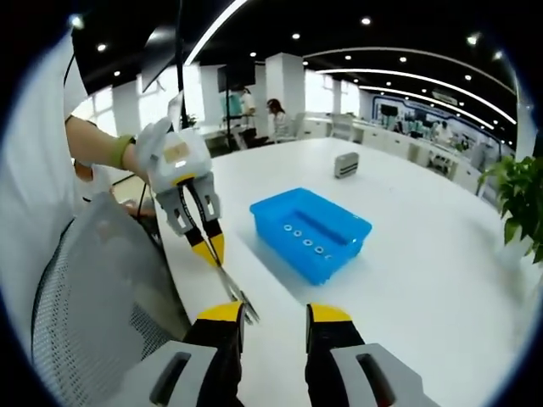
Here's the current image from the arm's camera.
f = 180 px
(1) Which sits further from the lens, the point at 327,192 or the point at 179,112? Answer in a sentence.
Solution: I'd go with the point at 179,112.
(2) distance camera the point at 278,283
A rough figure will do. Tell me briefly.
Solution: Around 9 inches.
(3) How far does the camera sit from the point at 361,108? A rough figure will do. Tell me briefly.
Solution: Estimated at 196 inches.
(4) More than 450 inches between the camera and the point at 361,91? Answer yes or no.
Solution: No.
